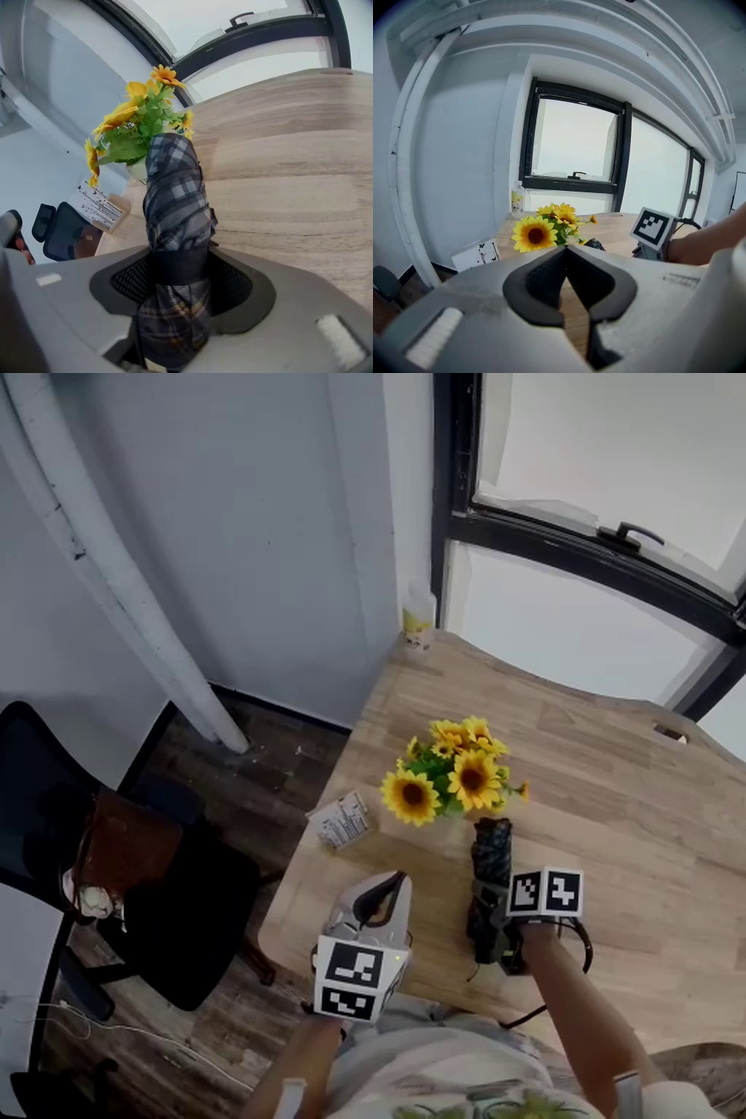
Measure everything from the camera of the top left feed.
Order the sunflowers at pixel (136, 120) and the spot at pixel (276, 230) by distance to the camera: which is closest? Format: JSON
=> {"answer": "spot at pixel (276, 230)"}
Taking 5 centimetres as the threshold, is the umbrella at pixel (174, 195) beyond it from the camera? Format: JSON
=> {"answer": true}
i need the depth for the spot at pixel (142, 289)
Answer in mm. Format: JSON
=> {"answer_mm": 73}
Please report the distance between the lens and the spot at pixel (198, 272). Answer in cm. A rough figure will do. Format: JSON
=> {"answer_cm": 8}
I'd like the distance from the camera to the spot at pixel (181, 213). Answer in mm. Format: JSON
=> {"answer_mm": 86}
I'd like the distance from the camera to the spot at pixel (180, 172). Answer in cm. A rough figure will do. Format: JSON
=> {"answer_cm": 10}
